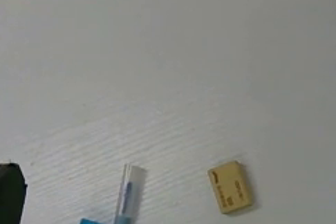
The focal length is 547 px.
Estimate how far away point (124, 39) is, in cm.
44.4
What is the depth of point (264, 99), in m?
0.398
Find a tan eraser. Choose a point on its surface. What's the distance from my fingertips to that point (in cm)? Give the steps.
Where the fingertips would meet: pixel (180, 177), depth ≈ 14.9 cm
Tan eraser: pixel (227, 184), depth ≈ 37.7 cm
Ahead = object depth - fingertip depth = 37.7 - 14.9 = 22.8 cm
Right of the fingertips ≈ 3.2 cm
Down from the fingertips ≈ 3.7 cm
Distance = √(ahead² + right² + down²) = √(22.8² + 3.2² + 3.7²) = 23.3 cm
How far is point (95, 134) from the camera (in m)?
0.429
